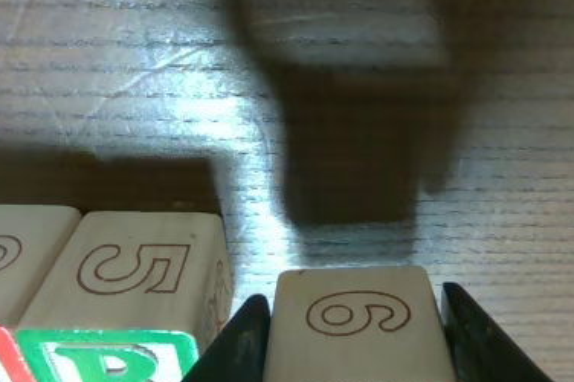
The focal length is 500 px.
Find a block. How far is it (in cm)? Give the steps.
Pixel: (359, 369)
Edge pixels: (269, 347), (446, 347)
Size in pixels = 446 − 269 = 177 px
Actual size ≈ 2.8 cm
Distance from the camera = focal length × actual size / size in pixels = 500 × 2.8 / 177 = 7.9 cm
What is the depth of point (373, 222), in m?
0.110
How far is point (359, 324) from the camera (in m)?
0.082
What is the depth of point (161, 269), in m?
0.093
